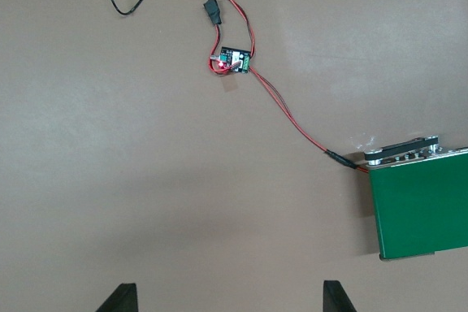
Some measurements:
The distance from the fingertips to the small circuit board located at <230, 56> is 42.7cm.
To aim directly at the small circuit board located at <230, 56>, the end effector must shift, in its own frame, up.
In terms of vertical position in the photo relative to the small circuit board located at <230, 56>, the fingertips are further down.
